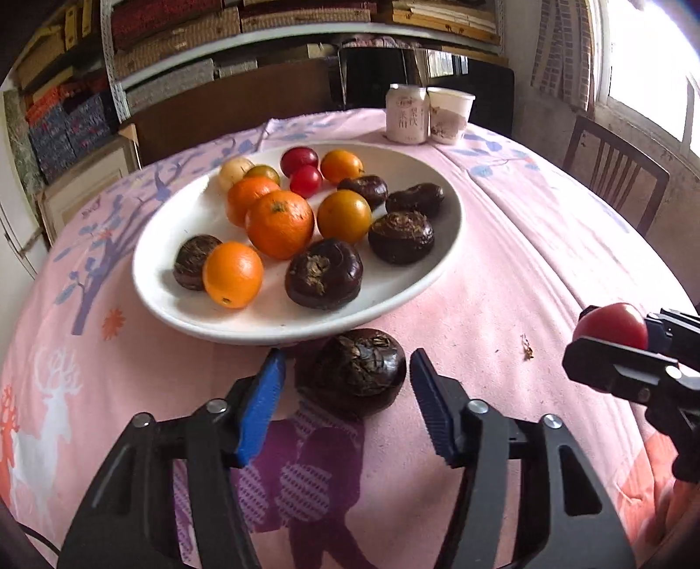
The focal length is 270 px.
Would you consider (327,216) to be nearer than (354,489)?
No

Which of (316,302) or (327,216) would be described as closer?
(316,302)

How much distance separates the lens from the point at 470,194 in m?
0.248

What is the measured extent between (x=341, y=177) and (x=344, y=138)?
18.9 centimetres

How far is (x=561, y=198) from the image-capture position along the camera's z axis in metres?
0.235

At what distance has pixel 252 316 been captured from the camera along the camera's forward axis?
148 mm

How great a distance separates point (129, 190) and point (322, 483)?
0.511 metres

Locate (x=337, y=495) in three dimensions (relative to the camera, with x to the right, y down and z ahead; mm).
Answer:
(-4, 92, 94)

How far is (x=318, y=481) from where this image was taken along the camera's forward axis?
9.8 cm

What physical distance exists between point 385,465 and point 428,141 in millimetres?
416

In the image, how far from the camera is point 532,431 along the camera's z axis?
6.2 centimetres

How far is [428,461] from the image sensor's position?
0.101 metres

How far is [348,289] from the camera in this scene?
0.456 feet

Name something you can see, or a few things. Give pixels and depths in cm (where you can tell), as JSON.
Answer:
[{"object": "dark water chestnut", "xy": [350, 370]}, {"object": "pale yellow fruit", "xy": [235, 171], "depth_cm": 23.1}, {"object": "largest", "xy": [280, 223], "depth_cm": 15.5}]

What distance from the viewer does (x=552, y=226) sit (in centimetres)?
20.6

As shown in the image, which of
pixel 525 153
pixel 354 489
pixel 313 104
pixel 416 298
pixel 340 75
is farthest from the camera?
pixel 313 104

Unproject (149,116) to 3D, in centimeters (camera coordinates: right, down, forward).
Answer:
(-79.0, -68.8, 69.1)

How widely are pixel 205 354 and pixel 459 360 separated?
0.147m
